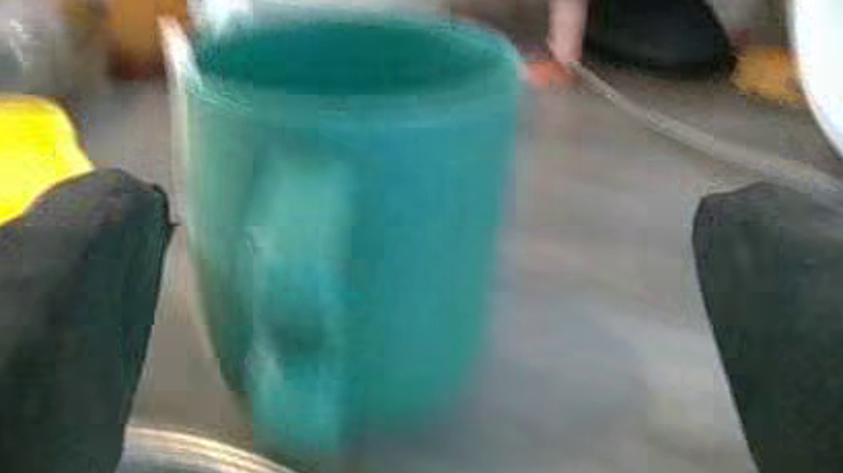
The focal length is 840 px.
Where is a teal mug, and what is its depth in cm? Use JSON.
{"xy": [342, 216], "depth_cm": 14.3}
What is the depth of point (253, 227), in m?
0.154
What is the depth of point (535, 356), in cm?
23.2
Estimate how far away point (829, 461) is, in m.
0.071
